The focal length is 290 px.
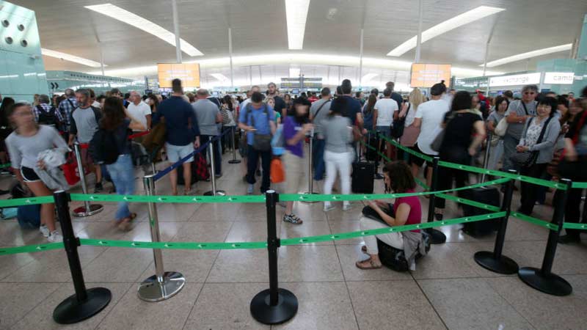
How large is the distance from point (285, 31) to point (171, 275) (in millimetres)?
21610

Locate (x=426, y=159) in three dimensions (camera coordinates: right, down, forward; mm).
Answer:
(1878, -78, 4031)

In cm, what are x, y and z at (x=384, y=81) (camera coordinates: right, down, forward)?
(1621, -1503, 5112)

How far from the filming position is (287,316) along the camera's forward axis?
2311mm

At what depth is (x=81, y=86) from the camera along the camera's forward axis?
14.8m

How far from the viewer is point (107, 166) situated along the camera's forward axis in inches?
150

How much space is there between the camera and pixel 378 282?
9.14 feet

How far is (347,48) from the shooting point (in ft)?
89.6

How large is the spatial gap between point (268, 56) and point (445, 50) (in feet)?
59.9

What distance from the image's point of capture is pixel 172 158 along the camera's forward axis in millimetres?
4926

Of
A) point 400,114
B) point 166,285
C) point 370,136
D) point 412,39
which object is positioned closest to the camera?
point 166,285

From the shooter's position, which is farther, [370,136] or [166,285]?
[370,136]

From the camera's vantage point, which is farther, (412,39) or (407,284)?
(412,39)

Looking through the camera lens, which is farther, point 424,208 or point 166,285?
point 424,208

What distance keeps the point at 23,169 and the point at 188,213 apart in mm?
2071

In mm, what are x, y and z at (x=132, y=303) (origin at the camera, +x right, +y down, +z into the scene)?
(-1426, 1225, 2531)

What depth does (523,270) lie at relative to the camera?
2.88 m

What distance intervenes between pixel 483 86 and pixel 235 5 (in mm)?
17987

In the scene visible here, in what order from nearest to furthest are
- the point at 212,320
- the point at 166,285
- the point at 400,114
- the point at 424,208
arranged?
the point at 212,320 < the point at 166,285 < the point at 424,208 < the point at 400,114

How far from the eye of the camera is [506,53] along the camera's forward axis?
26.0m

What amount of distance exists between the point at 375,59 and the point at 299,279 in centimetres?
3483

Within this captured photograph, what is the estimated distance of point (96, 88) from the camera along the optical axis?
17.0 metres

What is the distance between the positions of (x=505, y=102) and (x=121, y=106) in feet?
22.3
